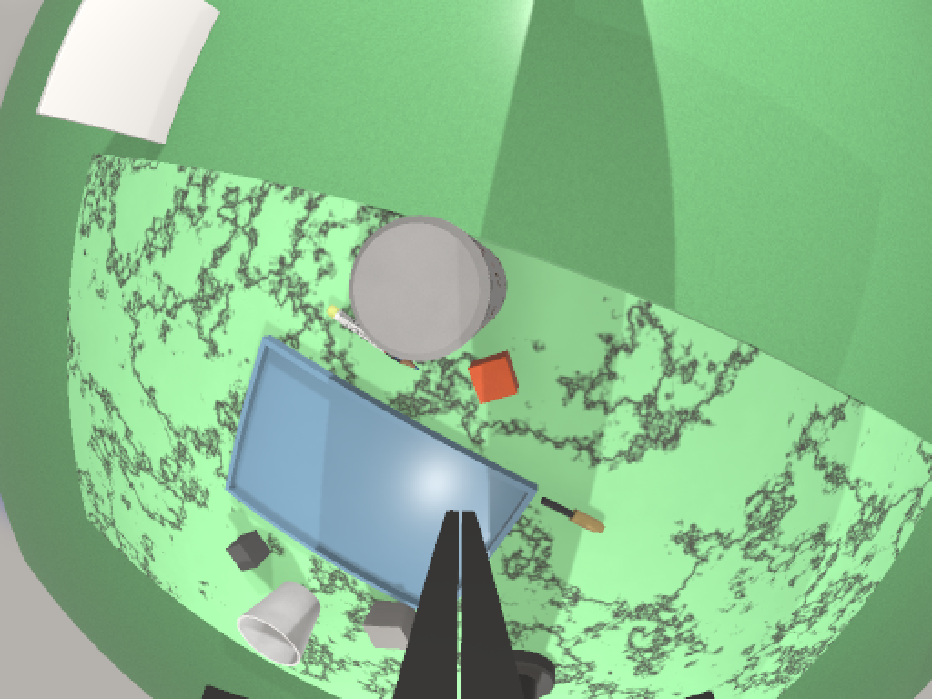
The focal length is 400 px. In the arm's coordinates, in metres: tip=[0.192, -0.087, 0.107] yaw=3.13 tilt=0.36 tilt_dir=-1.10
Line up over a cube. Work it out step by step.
Cube: at (494, 377)
Spot straight below the gripper: (498, 397)
Offset right in the image: about -0.003 m
Offset up in the image: about 0.014 m
Image right, in the arm's axes = (cos(yaw), sin(yaw)) = (cos(3.13), sin(3.13)) = (-1.000, 0.012)
Image up, in the arm's axes = (-sin(yaw), cos(yaw)) = (-0.012, -1.000)
Move = offset right * image right + offset up * image up = -0.003 * (-1.000, 0.012) + 0.014 * (-0.012, -1.000) = (0.003, -0.014) m
Goal = tip + move = (0.192, -0.087) + (0.003, -0.014) = (0.195, -0.101) m
Length of the move = sqrt(0.003^2 + (-0.014)^2) = 0.014 m
Lined up already (within 0.02 m)? 0.014 < 0.02, so yes
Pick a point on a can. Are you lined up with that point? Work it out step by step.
Can: at (425, 288)
Spot straight below the gripper: (498, 397)
Offset right in the image: about -0.026 m
Offset up in the image: about 0.076 m
Image right, in the arm's axes = (cos(yaw), sin(yaw)) = (cos(3.13), sin(3.13)) = (-1.000, 0.012)
Image up, in the arm's axes = (-sin(yaw), cos(yaw)) = (-0.012, -1.000)
Move = offset right * image right + offset up * image up = -0.026 * (-1.000, 0.012) + 0.076 * (-0.012, -1.000) = (0.025, -0.076) m
Goal = tip + move = (0.192, -0.087) + (0.025, -0.076) = (0.217, -0.163) m
Length of the move = sqrt(0.025^2 + (-0.076)^2) = 0.080 m
Lined up (within 0.02 m)? 0.080 >= 0.02, so no
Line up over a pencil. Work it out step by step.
Pencil: at (354, 328)
Spot straight below the gripper: (498, 397)
Offset right in the image: about -0.113 m
Offset up in the image: about 0.042 m
Image right, in the arm's axes = (cos(yaw), sin(yaw)) = (cos(3.13), sin(3.13)) = (-1.000, 0.012)
Image up, in the arm's axes = (-sin(yaw), cos(yaw)) = (-0.012, -1.000)
Move = offset right * image right + offset up * image up = -0.113 * (-1.000, 0.012) + 0.042 * (-0.012, -1.000) = (0.112, -0.043) m
Goal = tip + move = (0.192, -0.087) + (0.112, -0.043) = (0.304, -0.130) m
Length of the move = sqrt(0.112^2 + (-0.043)^2) = 0.120 m
Lined up already (within 0.02 m)? 0.120 >= 0.02, so no
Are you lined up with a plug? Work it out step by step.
Plug: at (576, 516)
Spot straight below the gripper: (498, 397)
Offset right in the image: about 0.066 m
Offset up in the image: about -0.101 m
Image right, in the arm's axes = (cos(yaw), sin(yaw)) = (cos(3.13), sin(3.13)) = (-1.000, 0.012)
Image up, in the arm's axes = (-sin(yaw), cos(yaw)) = (-0.012, -1.000)
Move = offset right * image right + offset up * image up = 0.066 * (-1.000, 0.012) + (-0.101) * (-0.012, -1.000) = (-0.065, 0.102) m
Goal = tip + move = (0.192, -0.087) + (-0.065, 0.102) = (0.127, 0.015) m
Length of the move = sqrt((-0.065)^2 + 0.102^2) = 0.121 m
Lined up (within 0.02 m)? 0.121 >= 0.02, so no
